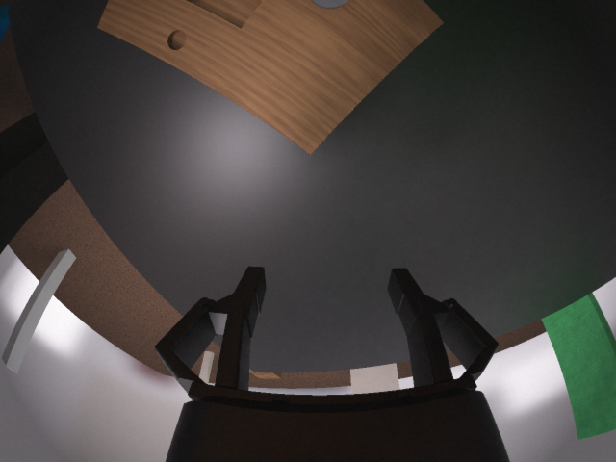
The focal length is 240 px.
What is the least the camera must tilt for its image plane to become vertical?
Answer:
49 degrees
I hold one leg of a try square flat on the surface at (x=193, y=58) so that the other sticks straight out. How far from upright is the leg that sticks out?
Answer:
0 degrees
